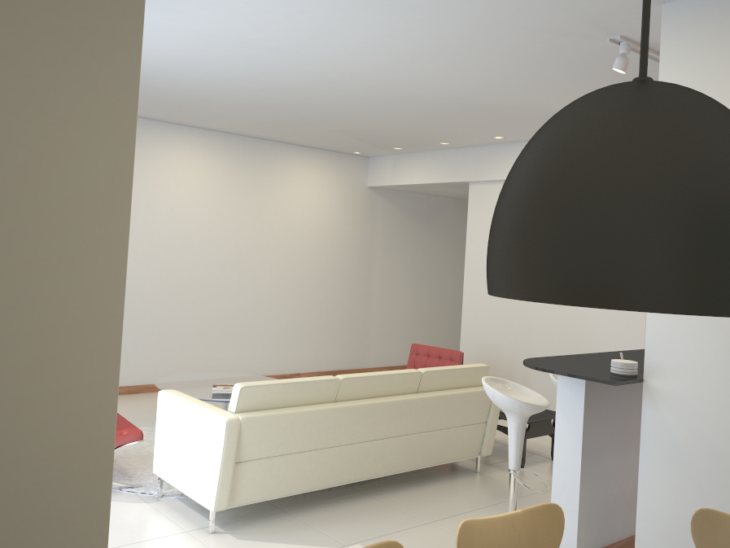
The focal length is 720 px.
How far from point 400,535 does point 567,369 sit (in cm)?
162

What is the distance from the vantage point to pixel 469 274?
29.7 feet

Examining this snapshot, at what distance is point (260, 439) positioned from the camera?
457 cm

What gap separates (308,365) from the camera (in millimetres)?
10041

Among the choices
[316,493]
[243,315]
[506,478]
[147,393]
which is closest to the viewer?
[316,493]

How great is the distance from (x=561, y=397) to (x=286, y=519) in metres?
1.97

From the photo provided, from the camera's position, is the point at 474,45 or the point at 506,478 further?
the point at 506,478

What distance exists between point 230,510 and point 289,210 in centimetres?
533

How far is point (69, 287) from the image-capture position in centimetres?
226

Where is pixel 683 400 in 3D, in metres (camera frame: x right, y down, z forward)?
(1.58, 0.63, 3.58)

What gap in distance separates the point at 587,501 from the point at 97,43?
358 cm

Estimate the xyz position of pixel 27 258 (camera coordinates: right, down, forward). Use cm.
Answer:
(-101, -5, 218)

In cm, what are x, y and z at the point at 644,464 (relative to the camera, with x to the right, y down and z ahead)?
(144, 98, 373)

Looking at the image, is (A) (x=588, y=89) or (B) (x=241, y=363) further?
(B) (x=241, y=363)

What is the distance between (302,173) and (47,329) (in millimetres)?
7693

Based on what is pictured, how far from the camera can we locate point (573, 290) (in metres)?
1.24

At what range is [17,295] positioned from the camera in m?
2.17

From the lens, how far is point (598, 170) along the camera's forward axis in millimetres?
1235

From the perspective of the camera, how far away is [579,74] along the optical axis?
5.23 m

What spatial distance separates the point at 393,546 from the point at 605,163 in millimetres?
1482

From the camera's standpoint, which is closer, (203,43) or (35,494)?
(35,494)

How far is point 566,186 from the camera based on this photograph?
4.15ft

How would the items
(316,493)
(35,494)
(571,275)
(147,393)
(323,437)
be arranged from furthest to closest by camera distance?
(147,393), (316,493), (323,437), (35,494), (571,275)
